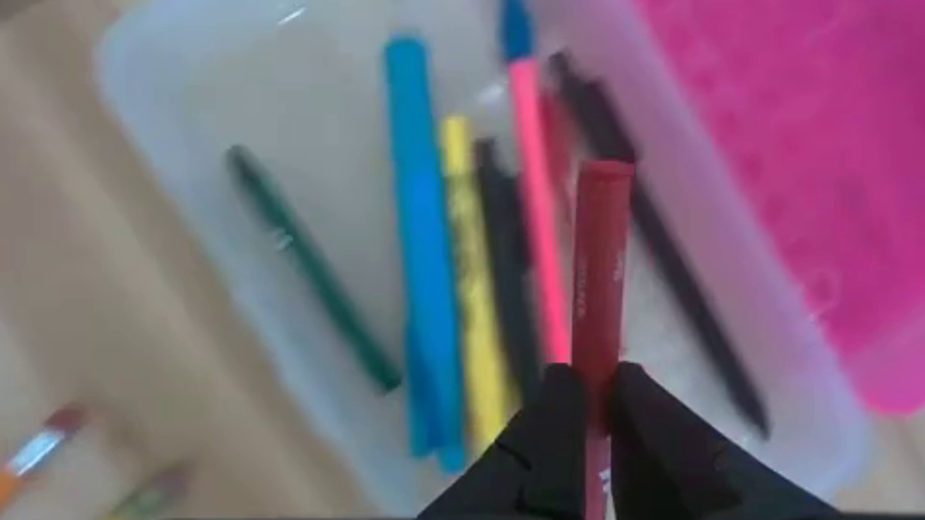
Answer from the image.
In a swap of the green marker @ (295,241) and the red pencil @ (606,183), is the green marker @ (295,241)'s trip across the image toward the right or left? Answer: right
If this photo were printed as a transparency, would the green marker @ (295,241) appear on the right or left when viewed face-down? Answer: right
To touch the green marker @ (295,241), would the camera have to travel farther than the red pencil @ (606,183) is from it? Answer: yes
